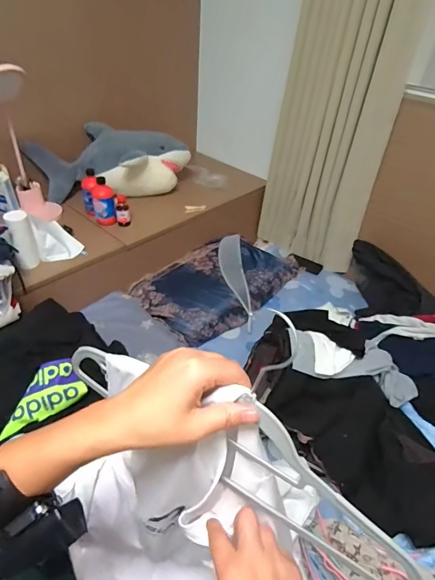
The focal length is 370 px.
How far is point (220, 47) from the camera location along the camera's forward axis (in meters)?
1.63

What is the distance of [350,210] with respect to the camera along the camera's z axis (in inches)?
55.76

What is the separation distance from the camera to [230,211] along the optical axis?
160.5 centimetres

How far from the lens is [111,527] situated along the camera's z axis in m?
0.52

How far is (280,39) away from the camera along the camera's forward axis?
5.109ft

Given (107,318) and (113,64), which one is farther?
(113,64)

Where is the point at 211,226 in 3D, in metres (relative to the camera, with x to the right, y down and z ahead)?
(-0.028, -0.278, 1.600)

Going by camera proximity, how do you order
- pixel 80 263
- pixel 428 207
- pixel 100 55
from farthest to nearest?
1. pixel 428 207
2. pixel 100 55
3. pixel 80 263

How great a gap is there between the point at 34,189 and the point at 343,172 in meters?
1.10

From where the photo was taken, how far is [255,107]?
171.5 centimetres

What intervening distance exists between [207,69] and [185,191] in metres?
0.64

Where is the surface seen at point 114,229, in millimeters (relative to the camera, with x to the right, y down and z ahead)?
(-369, -216, 1313)

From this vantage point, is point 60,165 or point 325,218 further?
point 325,218

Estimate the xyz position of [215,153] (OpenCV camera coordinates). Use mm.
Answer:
(-9, -696, 1863)

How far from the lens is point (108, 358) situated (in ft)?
1.25

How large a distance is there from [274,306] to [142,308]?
0.47 metres

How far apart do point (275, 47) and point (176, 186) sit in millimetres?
743

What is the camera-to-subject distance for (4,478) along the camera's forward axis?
27.9 centimetres

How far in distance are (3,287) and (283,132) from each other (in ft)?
3.60

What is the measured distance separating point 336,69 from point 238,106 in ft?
2.10

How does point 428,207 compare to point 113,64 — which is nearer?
point 113,64

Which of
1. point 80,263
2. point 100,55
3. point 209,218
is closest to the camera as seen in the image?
point 80,263

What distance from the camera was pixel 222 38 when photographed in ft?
5.27
